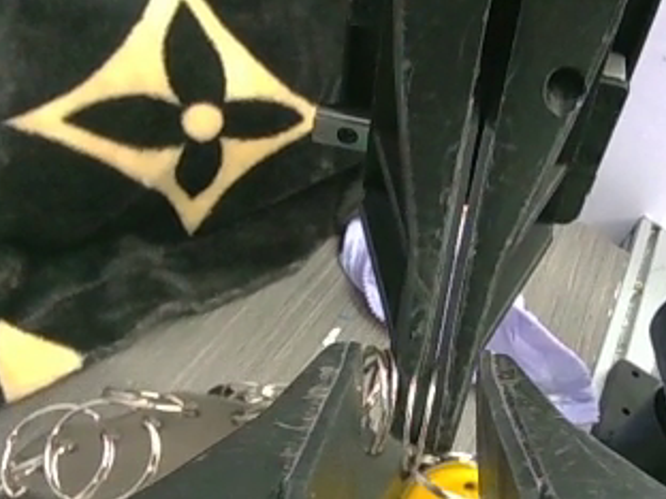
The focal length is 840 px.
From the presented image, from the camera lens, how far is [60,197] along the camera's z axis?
41.0cm

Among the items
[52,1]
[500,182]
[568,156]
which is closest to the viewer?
[500,182]

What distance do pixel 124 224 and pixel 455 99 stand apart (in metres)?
0.311

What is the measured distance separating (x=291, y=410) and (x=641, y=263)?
622 millimetres

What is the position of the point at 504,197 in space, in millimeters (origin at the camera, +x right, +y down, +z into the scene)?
(36, -11, 172)

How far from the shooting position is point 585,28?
0.532 ft

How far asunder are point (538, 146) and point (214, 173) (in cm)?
30.4

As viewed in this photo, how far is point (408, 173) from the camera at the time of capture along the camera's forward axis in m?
0.175

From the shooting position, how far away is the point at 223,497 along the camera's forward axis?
81 millimetres

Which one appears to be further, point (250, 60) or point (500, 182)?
point (250, 60)

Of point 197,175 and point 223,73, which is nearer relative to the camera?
point 223,73

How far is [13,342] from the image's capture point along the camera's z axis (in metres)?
0.404

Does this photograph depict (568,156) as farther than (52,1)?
No

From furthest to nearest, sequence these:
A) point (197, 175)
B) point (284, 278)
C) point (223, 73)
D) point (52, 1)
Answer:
point (284, 278) > point (197, 175) > point (223, 73) > point (52, 1)

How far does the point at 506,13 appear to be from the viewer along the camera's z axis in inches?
6.62

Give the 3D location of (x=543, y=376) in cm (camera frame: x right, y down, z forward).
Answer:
(13.0, 7.9, 50.7)

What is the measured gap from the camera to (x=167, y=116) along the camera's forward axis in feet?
1.355

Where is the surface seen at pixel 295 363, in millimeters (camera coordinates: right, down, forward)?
(-20, 63, 464)

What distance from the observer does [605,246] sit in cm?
67.1

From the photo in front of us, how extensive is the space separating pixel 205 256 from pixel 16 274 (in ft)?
0.342

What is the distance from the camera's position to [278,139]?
0.463m

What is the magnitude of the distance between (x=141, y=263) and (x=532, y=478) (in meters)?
0.389

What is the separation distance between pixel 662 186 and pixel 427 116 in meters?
0.604
